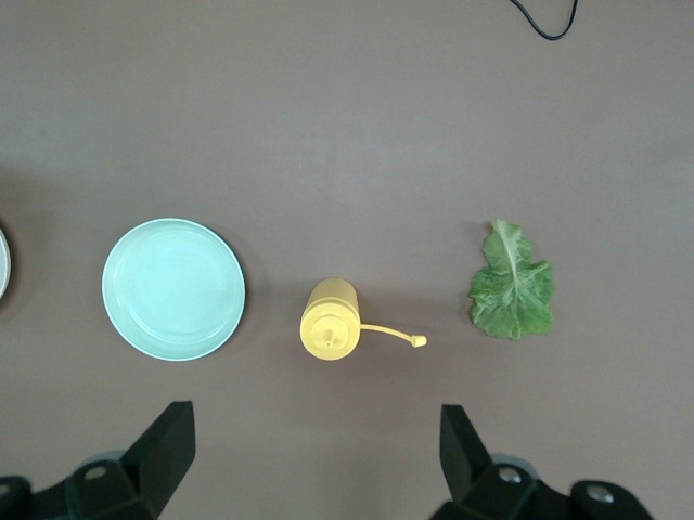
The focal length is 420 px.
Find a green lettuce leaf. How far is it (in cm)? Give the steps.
Position in the image: (512, 291)
Opposite edges: (510, 338), (514, 225)
Span in the image = sqrt((514 - 510)^2 + (338 - 225)^2) = 113 px
Real span: about 15.6 cm
Depth = focal length * real span / span in the image = 420 * 15.6 / 113 = 58.0 cm
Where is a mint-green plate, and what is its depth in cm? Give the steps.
Position in the image: (171, 284)
Opposite edges: (102, 289), (244, 289)
Span in the image = 244 - 102 = 142 px
Real span: about 19.7 cm
Depth = focal length * real span / span in the image = 420 * 19.7 / 142 = 58.3 cm
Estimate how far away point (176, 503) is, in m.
0.64
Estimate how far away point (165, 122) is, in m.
0.57
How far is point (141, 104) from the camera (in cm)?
57.0
